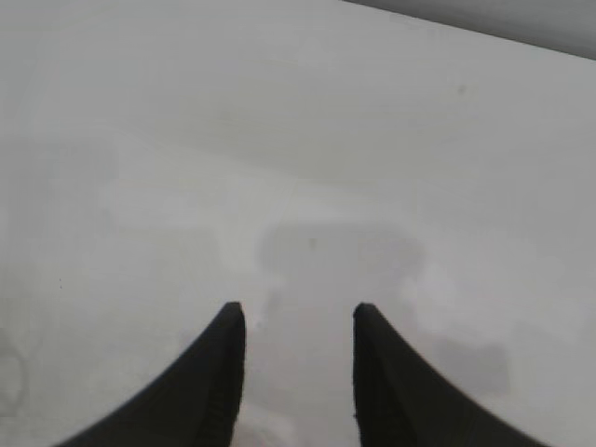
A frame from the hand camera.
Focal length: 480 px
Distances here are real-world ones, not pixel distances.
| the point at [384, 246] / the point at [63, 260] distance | 0.196 metres |
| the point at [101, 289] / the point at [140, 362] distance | 0.050 metres |
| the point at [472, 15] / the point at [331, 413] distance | 0.270 metres |
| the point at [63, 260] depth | 0.296 metres |
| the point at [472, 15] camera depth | 0.325 metres |
